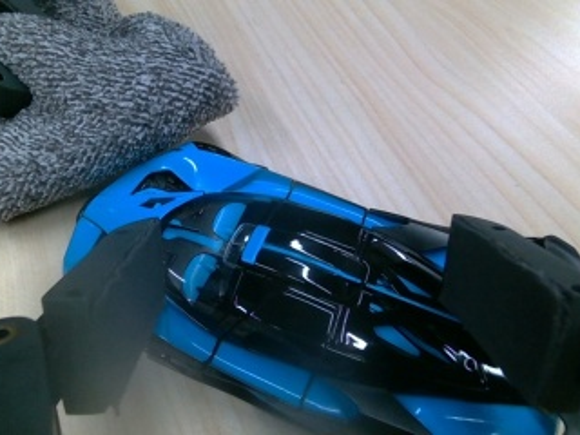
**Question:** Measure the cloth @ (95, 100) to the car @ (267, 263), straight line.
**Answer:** 8.3 cm

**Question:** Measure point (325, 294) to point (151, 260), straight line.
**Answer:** 4.2 cm

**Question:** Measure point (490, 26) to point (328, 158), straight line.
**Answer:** 13.0 cm

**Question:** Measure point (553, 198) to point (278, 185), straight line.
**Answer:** 11.2 cm

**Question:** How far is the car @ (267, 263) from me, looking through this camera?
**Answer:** 10.2 cm

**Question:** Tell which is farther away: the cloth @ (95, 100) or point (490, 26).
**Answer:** point (490, 26)

